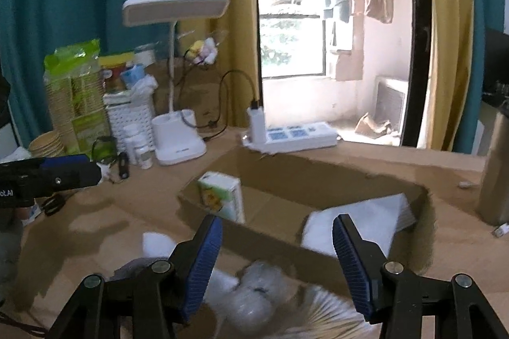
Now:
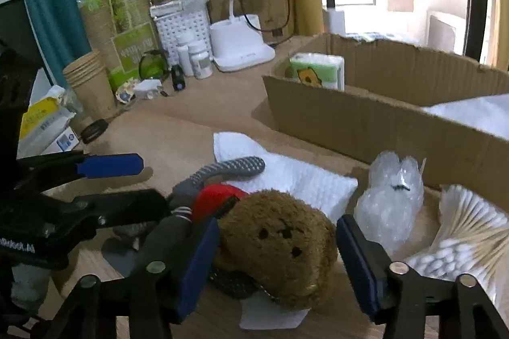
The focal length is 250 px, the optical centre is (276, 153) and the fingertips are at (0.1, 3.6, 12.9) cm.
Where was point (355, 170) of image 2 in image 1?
[242, 269]
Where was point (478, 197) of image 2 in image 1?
[332, 296]
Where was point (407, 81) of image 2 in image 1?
[302, 187]
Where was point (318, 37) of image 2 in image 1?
[231, 149]
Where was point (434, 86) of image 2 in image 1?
[326, 191]
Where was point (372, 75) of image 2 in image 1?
[273, 182]
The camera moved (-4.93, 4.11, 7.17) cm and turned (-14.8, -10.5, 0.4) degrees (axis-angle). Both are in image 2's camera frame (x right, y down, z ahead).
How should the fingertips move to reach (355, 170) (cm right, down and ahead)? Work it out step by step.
In image 1: (242, 269)
Lens distortion: too large to triangulate
Estimated depth ≈ 19.8 cm
Right of the camera ≈ 6.5 cm
Down from the camera ≈ 1.4 cm
From the fingertips = (right, down, depth) - fingertips = (6.5, 1.4, 19.8) - (0.1, 3.6, 12.9) = (6.4, -2.2, 6.9) cm
Between the fingers? no
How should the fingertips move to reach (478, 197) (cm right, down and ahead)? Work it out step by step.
In image 1: (332, 296)
Lens distortion: too large to triangulate
Estimated depth ≈ 11.9 cm
Right of the camera ≈ 13.0 cm
Down from the camera ≈ 2.8 cm
From the fingertips = (right, down, depth) - fingertips = (13.0, 2.8, 11.9) - (0.1, 3.6, 12.9) = (12.9, -0.8, -1.0) cm
Between the fingers? no
